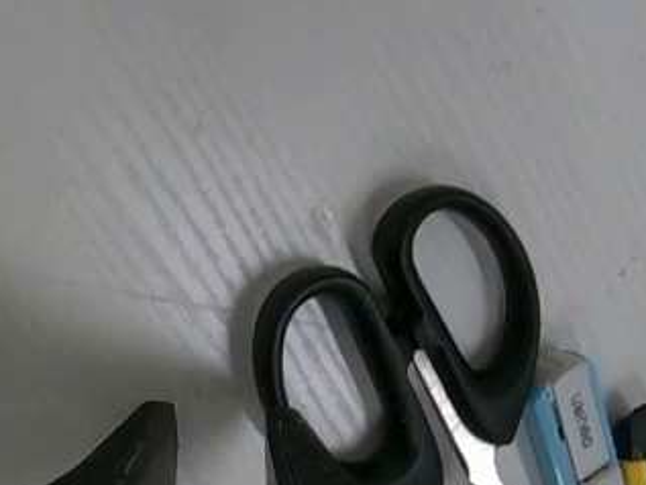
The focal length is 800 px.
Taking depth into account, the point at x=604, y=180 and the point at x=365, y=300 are 69 mm apart.
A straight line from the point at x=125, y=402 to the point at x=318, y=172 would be 56 mm long.
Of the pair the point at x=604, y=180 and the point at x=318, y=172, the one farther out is the point at x=604, y=180.
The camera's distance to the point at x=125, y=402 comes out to 142 mm.
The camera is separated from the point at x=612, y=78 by 185 mm.
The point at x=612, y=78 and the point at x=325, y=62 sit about 70 mm from each other.
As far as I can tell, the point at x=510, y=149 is 174 mm from the camera.
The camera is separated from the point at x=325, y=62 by 153 mm.
